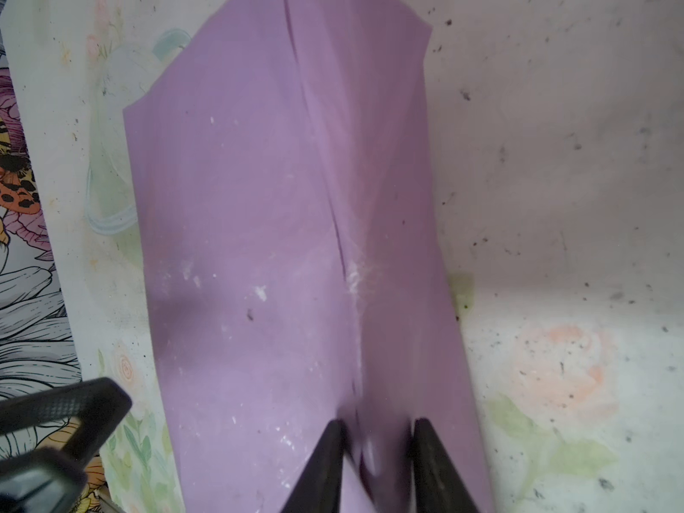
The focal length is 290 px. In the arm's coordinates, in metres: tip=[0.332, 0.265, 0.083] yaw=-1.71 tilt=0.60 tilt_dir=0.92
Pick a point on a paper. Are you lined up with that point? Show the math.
Paper: pixel (305, 325)
Going straight down, the gripper lands at: (375, 436)
Offset right in the image ≈ -0.021 m
Offset up in the image ≈ 0.034 m
Image right, in the arm's axes = (cos(yaw), sin(yaw)) = (cos(-1.71), sin(-1.71)) = (-0.139, -0.990)
Image up, in the arm's axes = (-sin(yaw), cos(yaw)) = (0.990, -0.139)
Move = offset right × image right + offset up × image up = -0.021 × (-0.139, -0.990) + 0.034 × (0.990, -0.139) = (0.037, 0.016) m
Target = tip + move = (0.332, 0.265) + (0.037, 0.016) = (0.369, 0.281) m
Distance to move = √(0.037² + 0.016²) = 0.040 m
Lined up (within 0.02 m)? 0.040 ≥ 0.02, so no
